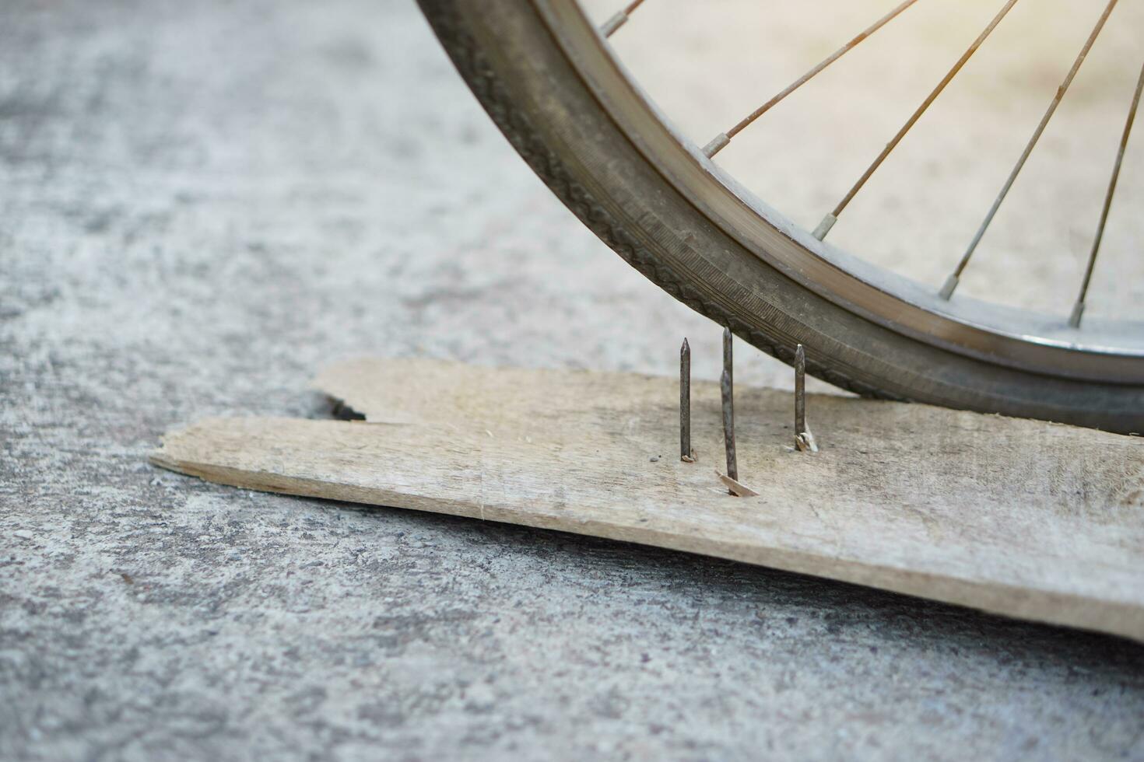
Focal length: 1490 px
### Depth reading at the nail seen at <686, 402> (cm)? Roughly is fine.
56 cm

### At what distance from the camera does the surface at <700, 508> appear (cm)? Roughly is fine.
52 cm

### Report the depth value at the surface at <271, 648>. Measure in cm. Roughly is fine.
49 cm

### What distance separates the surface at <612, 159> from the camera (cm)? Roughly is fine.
53 cm

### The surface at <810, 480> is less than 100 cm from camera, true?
yes

